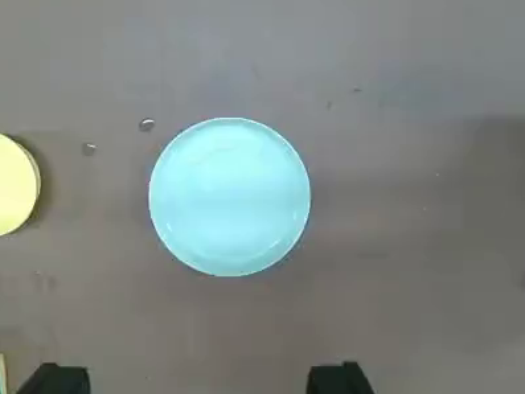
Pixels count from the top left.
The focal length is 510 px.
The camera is fifty-nine centimetres above the table.
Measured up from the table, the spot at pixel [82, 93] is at zero centimetres.
